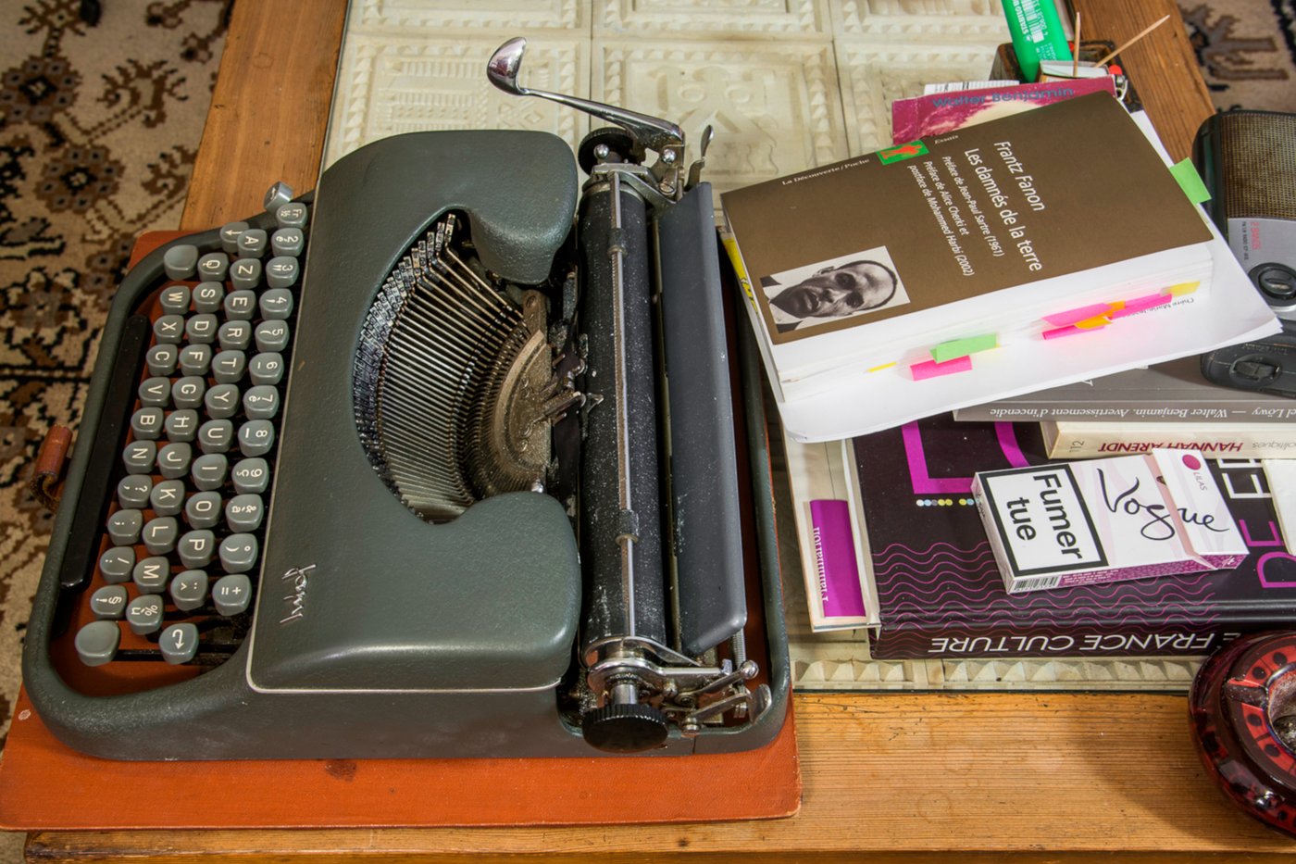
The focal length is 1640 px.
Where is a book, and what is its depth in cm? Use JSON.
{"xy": [978, 269], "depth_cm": 68.9}
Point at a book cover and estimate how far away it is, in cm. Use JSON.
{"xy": [955, 219], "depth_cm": 70.6}
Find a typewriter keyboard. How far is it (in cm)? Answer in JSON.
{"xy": [196, 452], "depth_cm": 68.7}
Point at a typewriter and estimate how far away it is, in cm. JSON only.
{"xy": [423, 469], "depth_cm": 67.1}
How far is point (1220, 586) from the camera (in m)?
0.69
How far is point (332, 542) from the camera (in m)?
0.60
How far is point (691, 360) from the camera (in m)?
0.66
